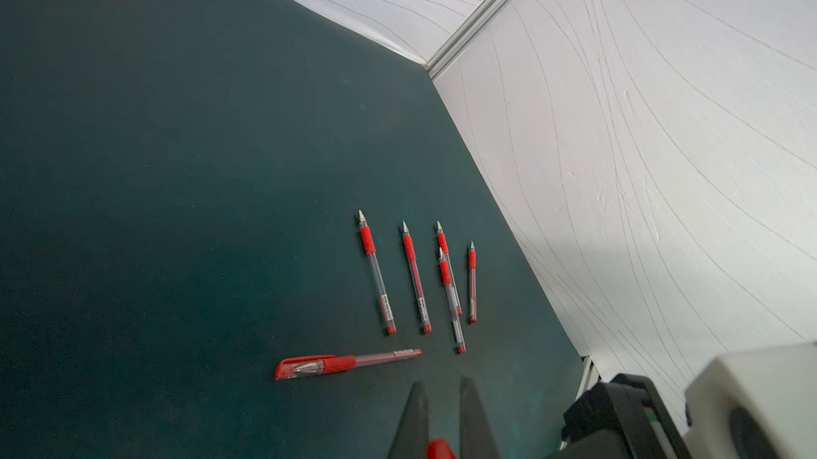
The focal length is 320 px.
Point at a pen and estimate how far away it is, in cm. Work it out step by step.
Location: (363, 223)
Opposite edges: (359, 210), (393, 334)
Apparent size = √((393 - 359)² + (334 - 210)²) = 129 px
True size ≈ 13.4 cm
Depth = focal length × true size / apparent size = 320 × 13.4 / 129 = 33.2 cm
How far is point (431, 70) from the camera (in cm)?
79.8
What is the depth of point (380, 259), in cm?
36.5
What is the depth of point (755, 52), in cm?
50.0
